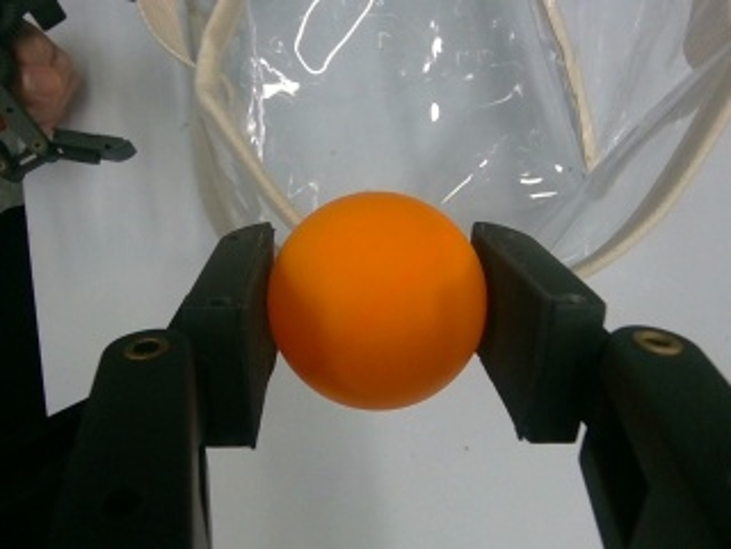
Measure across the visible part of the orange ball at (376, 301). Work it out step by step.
Real span ≈ 4.2 cm
Endpoints: (376, 193), (376, 408)
Apparent span = 408 - 193 = 215 px
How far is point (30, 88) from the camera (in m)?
0.29
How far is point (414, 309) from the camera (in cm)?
8.8
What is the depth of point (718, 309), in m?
0.30
